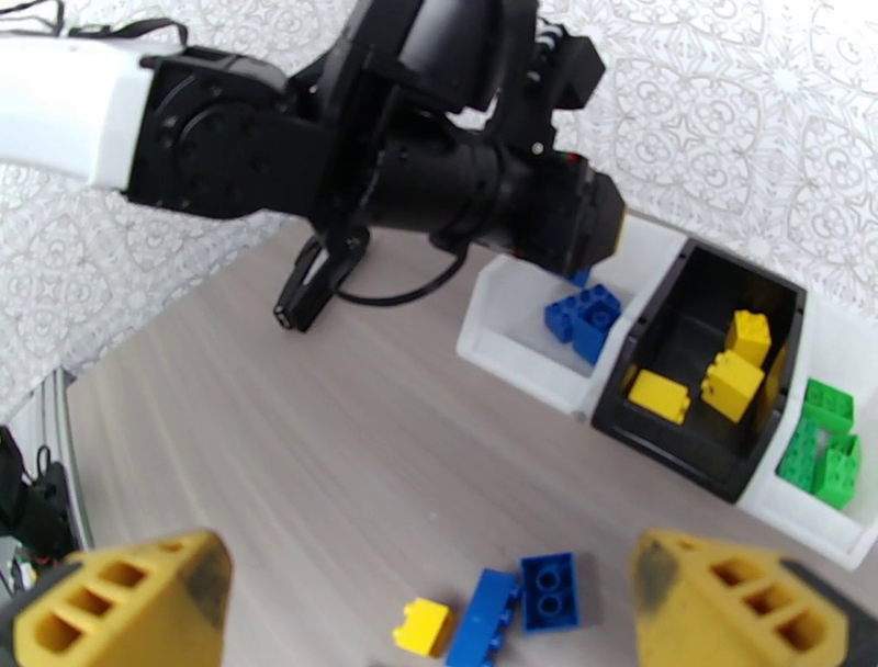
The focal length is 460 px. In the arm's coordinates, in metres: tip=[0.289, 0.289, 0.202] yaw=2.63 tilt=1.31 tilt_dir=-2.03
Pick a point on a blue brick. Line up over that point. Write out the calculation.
Blue brick: at (550, 606)
Spot straight below the gripper: (496, 652)
Gap right in the image ≈ 0.032 m
Gap up in the image ≈ 0.026 m
Image right, in the arm's axes = (cos(yaw), sin(yaw)) = (cos(2.63), sin(2.63)) = (-0.872, 0.490)
Image up, in the arm's axes = (-sin(yaw), cos(yaw)) = (-0.490, -0.872)
Move = gap right · image right + gap up · image up = 0.032 · (-0.872, 0.490) + 0.026 · (-0.490, -0.872) = (-0.041, -0.007) m
Target = tip + move = (0.289, 0.289) + (-0.041, -0.007) = (0.248, 0.282) m
Distance to move = √((-0.041)² + (-0.007)²) = 0.042 m
Lined up to begin with (within 0.02 m)? 0.042 ≥ 0.02, so no
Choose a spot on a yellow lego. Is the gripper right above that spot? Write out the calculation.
Yellow lego: at (653, 392)
Spot straight below the gripper: (496, 652)
Gap right in the image ≈ 0.124 m
Gap up in the image ≈ 0.155 m
Image right, in the arm's axes = (cos(yaw), sin(yaw)) = (cos(2.63), sin(2.63)) = (-0.872, 0.490)
Image up, in the arm's axes = (-sin(yaw), cos(yaw)) = (-0.490, -0.872)
Move = gap right · image right + gap up · image up = 0.124 · (-0.872, 0.490) + 0.155 · (-0.490, -0.872) = (-0.184, -0.074) m
Target = tip + move = (0.289, 0.289) + (-0.184, -0.074) = (0.105, 0.215) m
Distance to move = √((-0.184)² + (-0.074)²) = 0.198 m
Lined up (within 0.02 m)? 0.198 ≥ 0.02, so no
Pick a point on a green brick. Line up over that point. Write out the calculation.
Green brick: at (797, 466)
Spot straight below the gripper: (496, 652)
Gap right in the image ≈ 0.225 m
Gap up in the image ≈ 0.073 m
Image right, in the arm's axes = (cos(yaw), sin(yaw)) = (cos(2.63), sin(2.63)) = (-0.872, 0.490)
Image up, in the arm's axes = (-sin(yaw), cos(yaw)) = (-0.490, -0.872)
Move = gap right · image right + gap up · image up = 0.225 · (-0.872, 0.490) + 0.073 · (-0.490, -0.872) = (-0.232, 0.047) m
Target = tip + move = (0.289, 0.289) + (-0.232, 0.047) = (0.057, 0.336) m
Distance to move = √((-0.232)² + 0.047²) = 0.237 m
Lined up to begin with (within 0.02 m)? 0.237 ≥ 0.02, so no
